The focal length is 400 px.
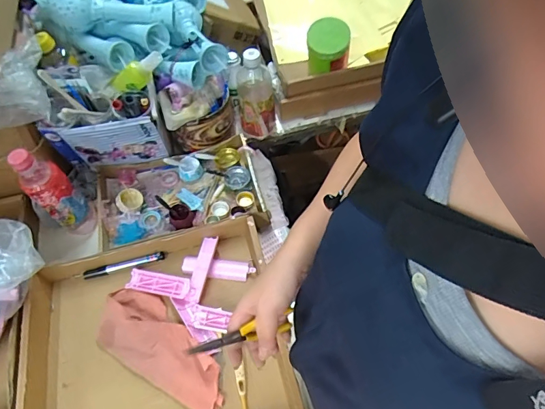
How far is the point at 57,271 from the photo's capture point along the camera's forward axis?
2.222 feet

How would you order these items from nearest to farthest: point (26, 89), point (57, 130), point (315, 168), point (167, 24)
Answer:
point (26, 89) < point (57, 130) < point (167, 24) < point (315, 168)

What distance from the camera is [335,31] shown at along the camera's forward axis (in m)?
0.78

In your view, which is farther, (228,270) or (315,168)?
(315,168)

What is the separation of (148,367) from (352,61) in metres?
0.71

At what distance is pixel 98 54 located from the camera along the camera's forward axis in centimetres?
70.1

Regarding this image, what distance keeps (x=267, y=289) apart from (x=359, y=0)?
2.852 feet

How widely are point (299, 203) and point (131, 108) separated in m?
0.65

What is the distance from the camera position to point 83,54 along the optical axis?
2.358 feet

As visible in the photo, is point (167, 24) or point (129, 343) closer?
point (129, 343)

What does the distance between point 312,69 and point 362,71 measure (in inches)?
4.19

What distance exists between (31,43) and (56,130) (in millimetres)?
139

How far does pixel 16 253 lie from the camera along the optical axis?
21.52 inches

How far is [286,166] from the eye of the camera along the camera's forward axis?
3.695 ft

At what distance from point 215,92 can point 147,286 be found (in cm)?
36.1

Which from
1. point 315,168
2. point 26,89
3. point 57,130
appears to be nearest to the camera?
point 26,89

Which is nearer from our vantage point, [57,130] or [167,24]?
[57,130]

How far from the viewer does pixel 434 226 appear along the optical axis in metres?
0.24

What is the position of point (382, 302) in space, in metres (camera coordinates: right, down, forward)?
(0.074, 0.066, 0.272)

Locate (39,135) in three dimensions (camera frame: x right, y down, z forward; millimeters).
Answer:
(-378, -112, 657)

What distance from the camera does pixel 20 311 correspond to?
593 mm

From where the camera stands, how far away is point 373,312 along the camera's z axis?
280 millimetres

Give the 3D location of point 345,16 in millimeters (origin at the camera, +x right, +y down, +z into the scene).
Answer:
(178, -458, 982)
